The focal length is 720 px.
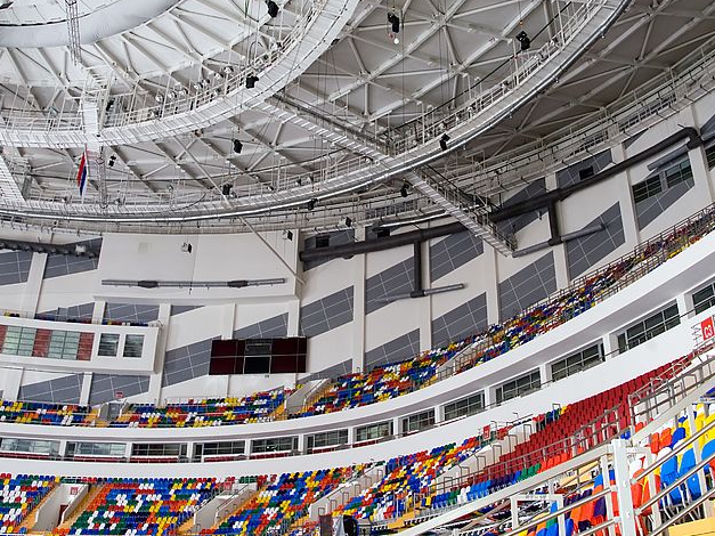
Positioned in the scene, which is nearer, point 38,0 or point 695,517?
point 695,517

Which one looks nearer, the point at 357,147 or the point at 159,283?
the point at 357,147

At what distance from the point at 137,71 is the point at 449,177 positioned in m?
14.1

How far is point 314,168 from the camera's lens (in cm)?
3311

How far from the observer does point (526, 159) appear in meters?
31.4

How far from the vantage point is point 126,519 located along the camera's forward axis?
3130 cm

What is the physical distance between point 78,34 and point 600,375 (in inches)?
791

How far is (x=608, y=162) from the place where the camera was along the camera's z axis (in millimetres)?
28799

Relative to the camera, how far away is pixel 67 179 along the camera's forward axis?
36396 millimetres

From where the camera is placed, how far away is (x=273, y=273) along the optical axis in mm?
37777

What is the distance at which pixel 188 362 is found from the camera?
37888 mm

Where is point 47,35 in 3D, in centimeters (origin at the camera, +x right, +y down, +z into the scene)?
(-1049, -786, 2436)

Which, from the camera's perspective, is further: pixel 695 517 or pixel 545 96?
pixel 545 96

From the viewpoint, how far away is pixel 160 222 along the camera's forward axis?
3824 cm

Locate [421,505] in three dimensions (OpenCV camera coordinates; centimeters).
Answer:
(203, 752, 2301)

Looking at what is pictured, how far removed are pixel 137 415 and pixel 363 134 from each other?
764 inches

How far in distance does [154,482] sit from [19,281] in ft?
46.3

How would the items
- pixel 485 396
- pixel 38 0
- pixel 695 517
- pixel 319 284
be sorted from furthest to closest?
pixel 319 284
pixel 485 396
pixel 38 0
pixel 695 517

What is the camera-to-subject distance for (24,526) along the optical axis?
31.0m

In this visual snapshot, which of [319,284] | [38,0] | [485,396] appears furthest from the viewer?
[319,284]

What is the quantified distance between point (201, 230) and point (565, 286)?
20.4 metres

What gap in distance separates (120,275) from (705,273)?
2951cm

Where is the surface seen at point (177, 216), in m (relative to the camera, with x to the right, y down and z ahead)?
(-8.38, -2.43, 33.65)
